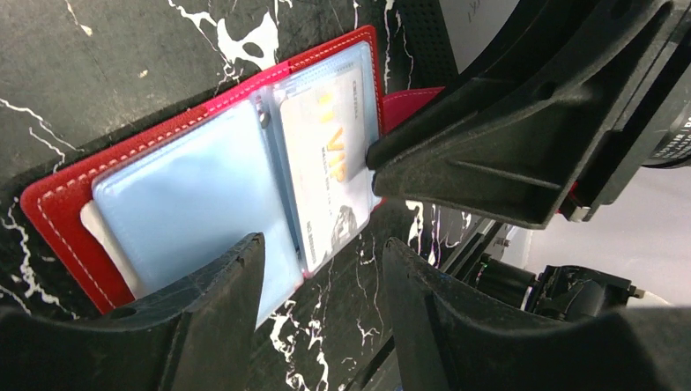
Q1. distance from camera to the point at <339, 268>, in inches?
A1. Around 9.0 inches.

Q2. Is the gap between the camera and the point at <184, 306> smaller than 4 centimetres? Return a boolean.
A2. False

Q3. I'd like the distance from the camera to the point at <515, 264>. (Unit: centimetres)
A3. 64.6 centimetres from the camera.

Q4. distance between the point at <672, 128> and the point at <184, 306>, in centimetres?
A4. It comes to 18.8 centimetres.

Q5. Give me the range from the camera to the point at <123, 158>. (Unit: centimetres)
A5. The camera is 10.7 centimetres from the point at <123, 158>.

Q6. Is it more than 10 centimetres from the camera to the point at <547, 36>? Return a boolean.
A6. True

